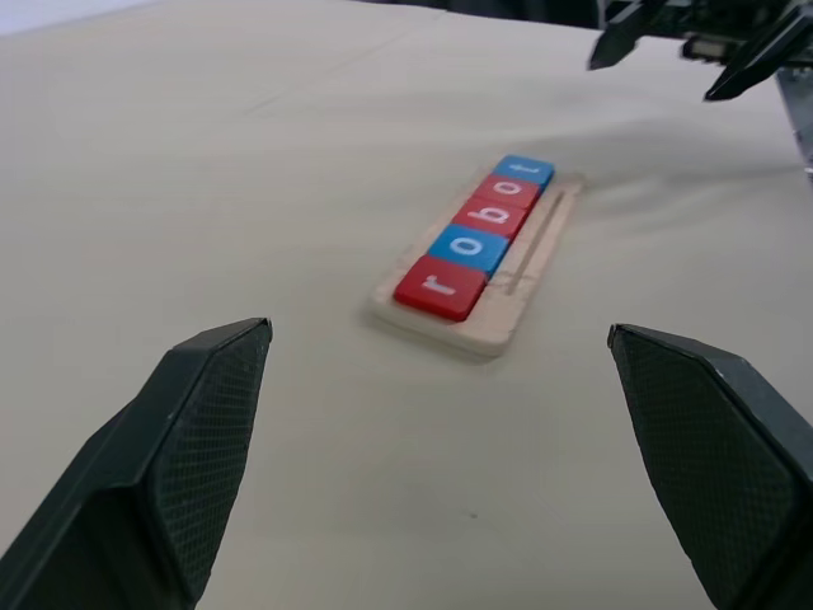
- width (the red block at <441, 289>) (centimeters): 3.2
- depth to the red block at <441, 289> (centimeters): 21.1
